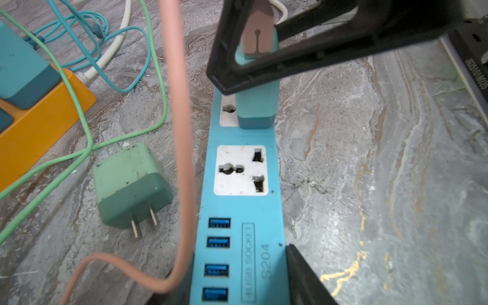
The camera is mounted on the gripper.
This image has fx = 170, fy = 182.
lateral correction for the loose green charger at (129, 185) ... Left
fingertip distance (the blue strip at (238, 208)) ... 0.02m
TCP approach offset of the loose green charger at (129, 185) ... 0.03m
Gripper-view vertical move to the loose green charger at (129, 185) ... Up
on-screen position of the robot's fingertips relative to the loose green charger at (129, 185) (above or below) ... Below
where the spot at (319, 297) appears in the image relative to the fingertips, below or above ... Below
